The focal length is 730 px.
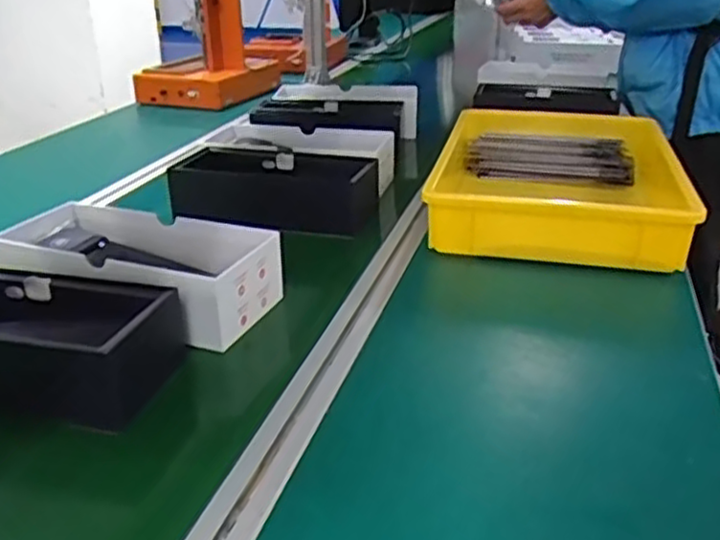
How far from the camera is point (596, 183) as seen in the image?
1025 millimetres

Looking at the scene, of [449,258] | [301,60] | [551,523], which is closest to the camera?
[551,523]

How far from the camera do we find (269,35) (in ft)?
6.47

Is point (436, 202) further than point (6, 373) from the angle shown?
Yes

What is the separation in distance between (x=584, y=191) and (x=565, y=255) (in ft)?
0.92

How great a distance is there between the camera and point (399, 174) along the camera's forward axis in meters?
1.35

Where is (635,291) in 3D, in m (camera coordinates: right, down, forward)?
(0.288, 0.023, 0.760)

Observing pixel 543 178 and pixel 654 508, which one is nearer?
pixel 654 508

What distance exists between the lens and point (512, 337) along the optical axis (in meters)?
0.67

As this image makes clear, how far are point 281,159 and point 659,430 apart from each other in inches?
24.26

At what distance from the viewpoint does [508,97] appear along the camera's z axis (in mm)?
1288

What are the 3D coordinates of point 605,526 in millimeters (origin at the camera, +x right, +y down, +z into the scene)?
(154, 160, 455)

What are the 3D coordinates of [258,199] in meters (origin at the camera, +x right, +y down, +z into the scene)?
(-0.125, -0.086, 0.887)

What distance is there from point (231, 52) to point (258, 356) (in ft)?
3.41

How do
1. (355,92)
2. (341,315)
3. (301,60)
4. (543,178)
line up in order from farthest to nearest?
(301,60)
(355,92)
(543,178)
(341,315)

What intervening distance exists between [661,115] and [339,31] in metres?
1.18

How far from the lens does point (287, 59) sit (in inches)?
74.74

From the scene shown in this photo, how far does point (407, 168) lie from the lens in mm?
1347

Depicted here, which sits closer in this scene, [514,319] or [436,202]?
[514,319]

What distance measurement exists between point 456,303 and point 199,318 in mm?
254

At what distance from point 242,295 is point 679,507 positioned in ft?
1.30

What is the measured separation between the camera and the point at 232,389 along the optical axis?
0.66m

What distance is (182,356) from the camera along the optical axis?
0.66m
